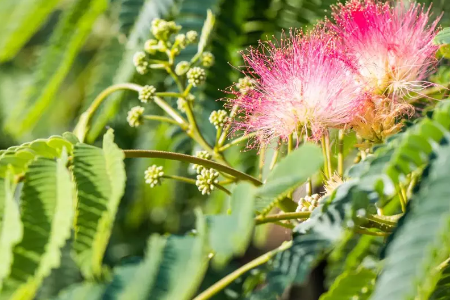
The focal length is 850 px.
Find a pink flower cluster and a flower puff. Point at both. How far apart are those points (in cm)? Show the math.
Pink flower cluster: at (339, 73), depth ≈ 26.7 cm
Flower puff: at (298, 88), depth ≈ 27.1 cm
Gap across the image ≈ 1.4 cm
Depth gap = 27.1 - 26.7 = 0.4 cm
Straight-line distance = √(gap across the image² + depth gap²) = √(1.4² + 0.4²) = 1.5 cm
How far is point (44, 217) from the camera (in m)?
0.228
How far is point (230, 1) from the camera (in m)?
0.387
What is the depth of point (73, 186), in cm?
23.2
